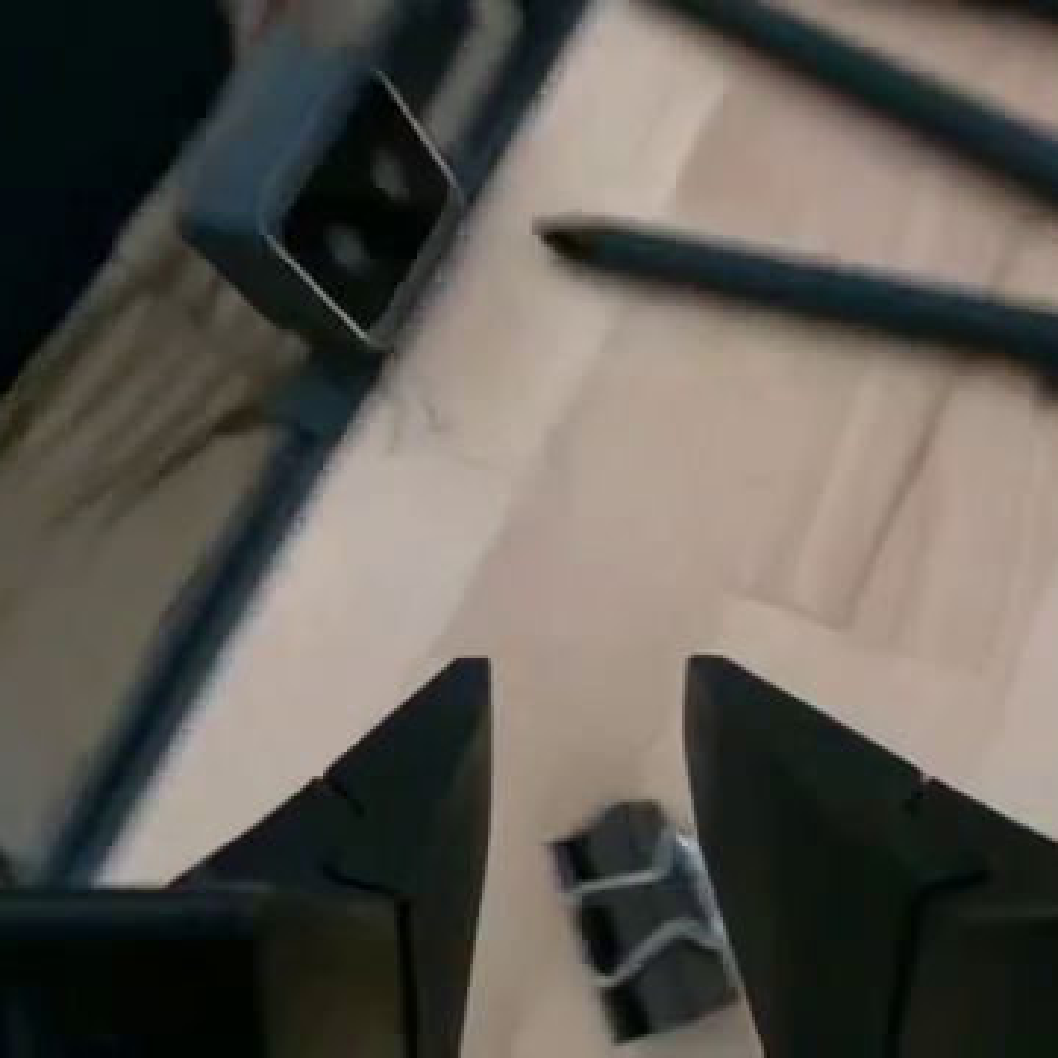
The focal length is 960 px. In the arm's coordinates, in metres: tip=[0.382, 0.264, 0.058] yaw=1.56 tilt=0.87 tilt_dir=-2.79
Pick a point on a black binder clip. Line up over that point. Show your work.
Black binder clip: at (636, 880)
Going straight down, the gripper lands at: (693, 786)
Gap right in the image: about -0.010 m
Gap up in the image: about -0.014 m
Image right, in the arm's axes = (cos(yaw), sin(yaw)) = (cos(1.56), sin(1.56)) = (0.011, 1.000)
Image up, in the arm's axes = (-sin(yaw), cos(yaw)) = (-1.000, 0.011)
Move = gap right * image right + gap up * image up = -0.010 * (0.011, 1.000) + (-0.014) * (-1.000, 0.011) = (0.014, -0.010) m
Target = tip + move = (0.382, 0.264) + (0.014, -0.010) = (0.396, 0.254) m
Distance to move = sqrt(0.014^2 + (-0.010)^2) = 0.017 m
Lined up to begin with (within 0.02 m)? 0.017 < 0.02, so yes
